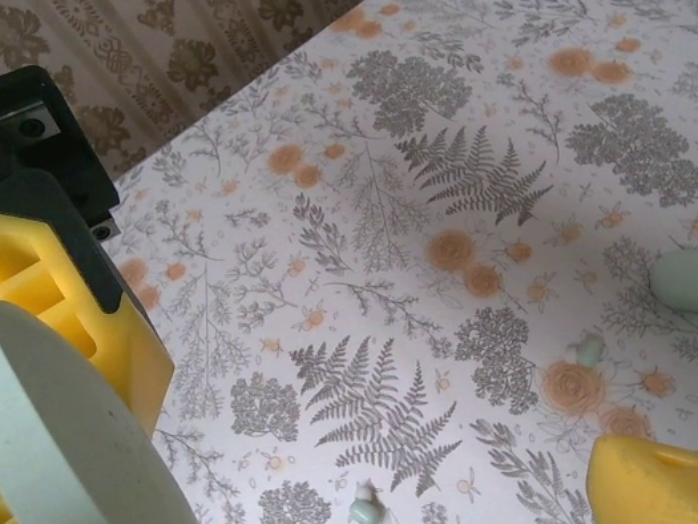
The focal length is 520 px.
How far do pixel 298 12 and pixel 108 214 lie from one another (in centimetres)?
62.6

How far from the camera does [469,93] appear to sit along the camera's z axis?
52.9 cm

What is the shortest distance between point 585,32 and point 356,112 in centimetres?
24.8

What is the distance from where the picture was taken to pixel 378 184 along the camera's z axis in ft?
1.662

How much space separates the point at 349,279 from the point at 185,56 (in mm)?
395

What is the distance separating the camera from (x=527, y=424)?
0.360 m

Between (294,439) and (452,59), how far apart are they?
420mm

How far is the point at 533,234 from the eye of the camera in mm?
430

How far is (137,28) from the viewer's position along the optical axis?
607mm

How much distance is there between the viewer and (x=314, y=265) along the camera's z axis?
0.482 meters

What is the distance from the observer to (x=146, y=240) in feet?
1.850

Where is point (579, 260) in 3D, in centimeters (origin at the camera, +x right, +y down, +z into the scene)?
(18.3, -0.2, 40.8)

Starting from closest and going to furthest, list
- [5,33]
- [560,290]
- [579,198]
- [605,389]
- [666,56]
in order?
1. [605,389]
2. [560,290]
3. [579,198]
4. [666,56]
5. [5,33]

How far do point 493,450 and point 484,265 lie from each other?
0.485 ft

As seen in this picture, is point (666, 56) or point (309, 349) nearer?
point (309, 349)

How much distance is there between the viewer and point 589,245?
411 mm

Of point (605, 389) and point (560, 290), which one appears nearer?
point (605, 389)

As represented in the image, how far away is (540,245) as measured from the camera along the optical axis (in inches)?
16.70

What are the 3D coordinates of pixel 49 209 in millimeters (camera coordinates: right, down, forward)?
(-67, -12, 117)

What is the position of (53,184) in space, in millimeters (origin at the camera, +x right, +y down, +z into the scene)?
(-67, -18, 119)

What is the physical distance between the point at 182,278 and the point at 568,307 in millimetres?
359

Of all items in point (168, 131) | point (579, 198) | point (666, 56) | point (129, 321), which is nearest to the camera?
point (129, 321)

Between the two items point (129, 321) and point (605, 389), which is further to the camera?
point (605, 389)
